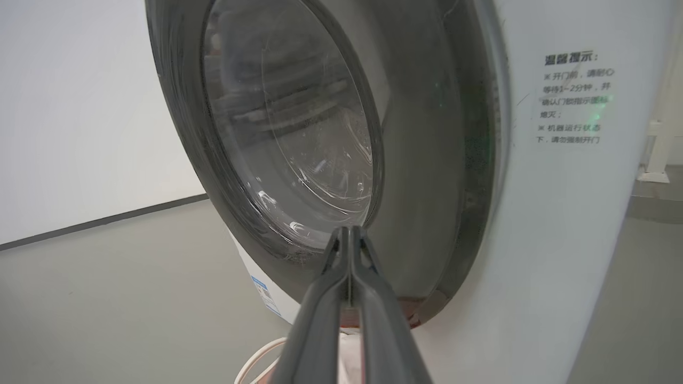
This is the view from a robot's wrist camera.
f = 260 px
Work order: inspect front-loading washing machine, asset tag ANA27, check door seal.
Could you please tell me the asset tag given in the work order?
ANA27
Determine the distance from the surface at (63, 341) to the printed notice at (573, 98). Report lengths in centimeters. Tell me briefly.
About 126 cm apart.
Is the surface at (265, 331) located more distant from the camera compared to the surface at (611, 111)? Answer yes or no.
yes
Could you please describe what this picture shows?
A close view of a white front-loading washing machine with a round, dark-rimmed door and printed Chinese text beside it, with gripper fingers in the foreground.
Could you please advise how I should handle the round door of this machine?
Wait until the machine has stopped and the door has unlocked, then open it gently by its rim without forcing it.
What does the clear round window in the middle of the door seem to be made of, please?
Glass or clear plastic
